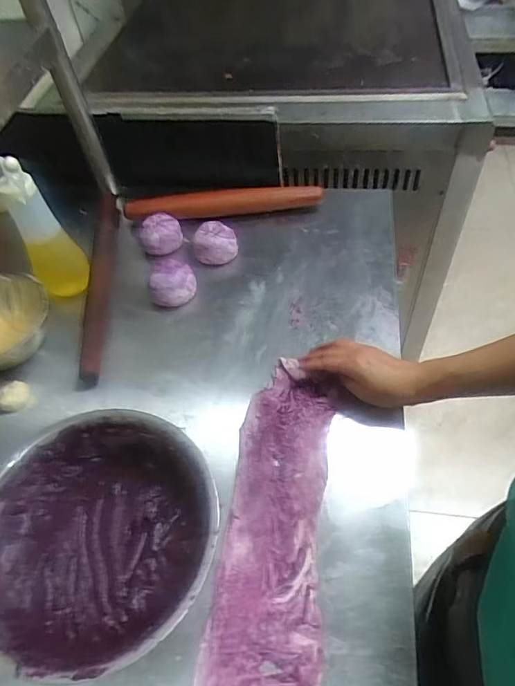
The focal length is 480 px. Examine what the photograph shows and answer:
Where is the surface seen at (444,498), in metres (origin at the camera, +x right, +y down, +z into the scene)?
(0.548, 0.457, 1.402)

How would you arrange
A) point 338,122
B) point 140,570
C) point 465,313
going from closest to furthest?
point 140,570, point 338,122, point 465,313

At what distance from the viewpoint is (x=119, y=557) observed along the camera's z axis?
1.709ft

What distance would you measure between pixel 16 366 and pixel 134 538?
1.038ft

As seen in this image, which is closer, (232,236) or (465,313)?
(232,236)

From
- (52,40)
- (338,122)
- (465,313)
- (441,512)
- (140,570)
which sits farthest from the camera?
(465,313)

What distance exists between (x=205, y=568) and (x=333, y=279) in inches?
18.15

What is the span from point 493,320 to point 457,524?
920mm

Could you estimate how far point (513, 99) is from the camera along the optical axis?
2115 mm

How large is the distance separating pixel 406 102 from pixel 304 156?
8.25 inches

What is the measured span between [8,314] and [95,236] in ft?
0.654

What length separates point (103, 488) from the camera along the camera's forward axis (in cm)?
55.5

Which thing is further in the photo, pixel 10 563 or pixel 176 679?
pixel 10 563

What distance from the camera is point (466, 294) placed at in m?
1.860

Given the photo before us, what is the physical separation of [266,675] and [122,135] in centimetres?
88.5

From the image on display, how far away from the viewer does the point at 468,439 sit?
140.5cm

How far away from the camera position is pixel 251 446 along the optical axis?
588mm

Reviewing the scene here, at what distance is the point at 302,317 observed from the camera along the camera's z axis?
70.1cm

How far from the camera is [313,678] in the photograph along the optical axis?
1.474ft

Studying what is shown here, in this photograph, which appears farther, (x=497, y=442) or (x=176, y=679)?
(x=497, y=442)

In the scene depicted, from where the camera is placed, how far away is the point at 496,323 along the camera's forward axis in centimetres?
191.8

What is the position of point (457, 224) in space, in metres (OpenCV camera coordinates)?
(0.430, -0.255, 1.023)

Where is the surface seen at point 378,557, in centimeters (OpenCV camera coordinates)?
(12.8, 22.7, 50.5)
